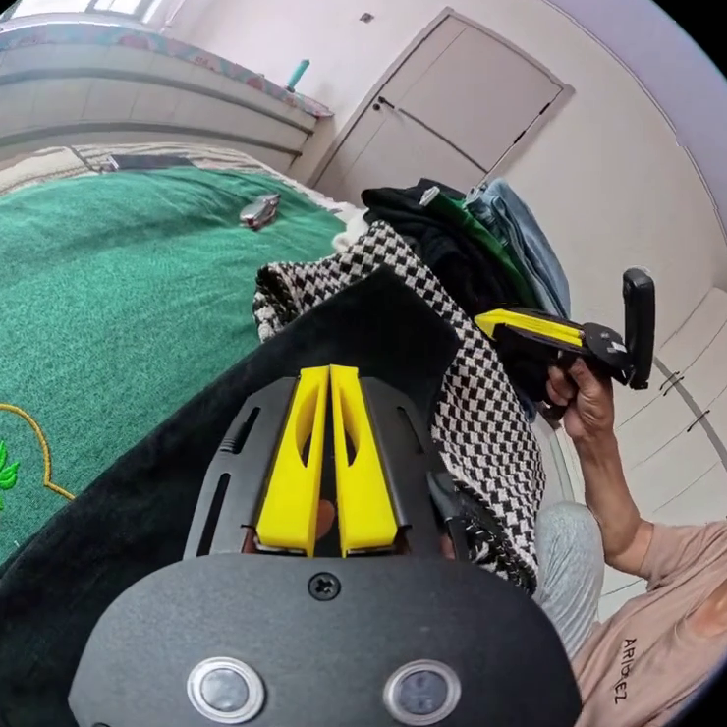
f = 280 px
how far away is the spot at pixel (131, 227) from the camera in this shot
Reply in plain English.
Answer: Maybe 22.2 cm.
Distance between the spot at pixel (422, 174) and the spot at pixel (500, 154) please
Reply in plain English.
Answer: Just about 61.4 cm.
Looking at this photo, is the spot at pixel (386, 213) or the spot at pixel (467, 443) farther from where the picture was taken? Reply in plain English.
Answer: Probably the spot at pixel (386, 213).
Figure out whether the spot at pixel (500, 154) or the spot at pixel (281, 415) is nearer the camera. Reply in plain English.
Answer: Should be the spot at pixel (281, 415).
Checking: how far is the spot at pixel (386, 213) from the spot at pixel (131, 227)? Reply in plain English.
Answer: I'd say 38.0 cm.
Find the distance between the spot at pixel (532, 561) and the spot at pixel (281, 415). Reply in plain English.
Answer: 32.1 cm
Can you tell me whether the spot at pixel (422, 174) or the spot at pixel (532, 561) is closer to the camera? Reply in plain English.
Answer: I'd say the spot at pixel (532, 561).
